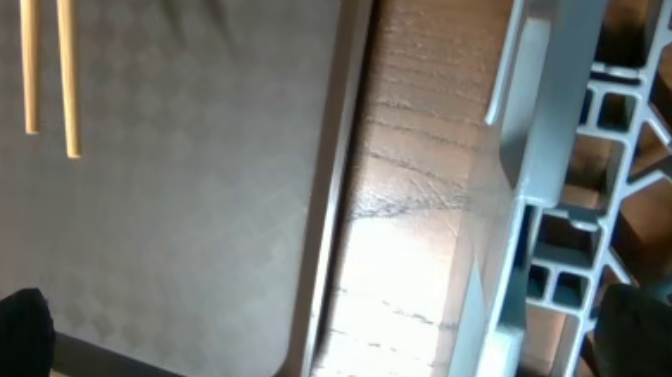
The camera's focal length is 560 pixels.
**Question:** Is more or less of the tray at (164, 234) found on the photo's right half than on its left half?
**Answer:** Less

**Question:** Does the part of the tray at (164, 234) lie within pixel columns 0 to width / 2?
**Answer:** Yes

